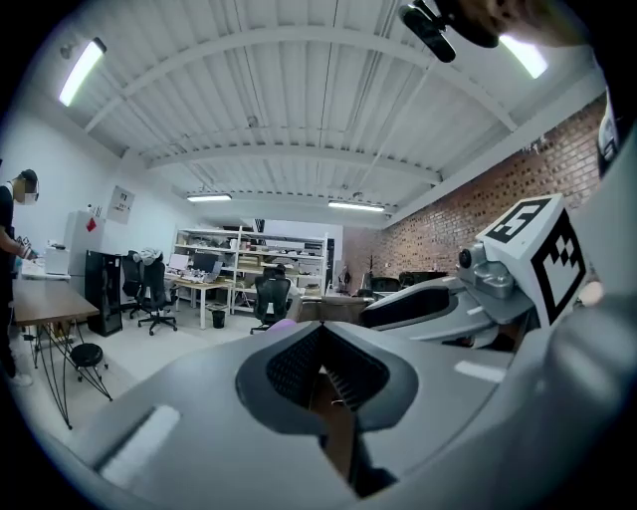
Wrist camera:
Prompt: For this photo, is the point at 317,325 or the point at 246,374 closer to the camera? Reply in plain English.
Response: The point at 246,374, by the look of it.

Prompt: What's the distance from my viewpoint to the point at 392,340, in centimeters? Reply in plain English.
Response: About 7.1 centimetres from the camera.

Prompt: Find the depth of the point at 358,341. I need it in centimeters. Reply in plain English.
Response: 7.3 centimetres or so.

Prompt: Could you estimate how far the point at 292,364 is from the camera, in centimeters? Reply in plain English.
Response: Around 7.1 centimetres.

Prompt: Work out how far the point at 293,381 is from the camera's viewpoint. I need it in centimeters. Reply in plain English.
Response: 7.2 centimetres, roughly.

Prompt: How far off is the point at 331,333 from whoever took this picture, in centimeters? Reply in plain English.
Response: I'd say 8.9 centimetres.

Prompt: Compute the norm of the vector from the point at 292,364 to the point at 293,381. I need it in centimeters. Reply in plain English.
Response: roughly 1.4 centimetres

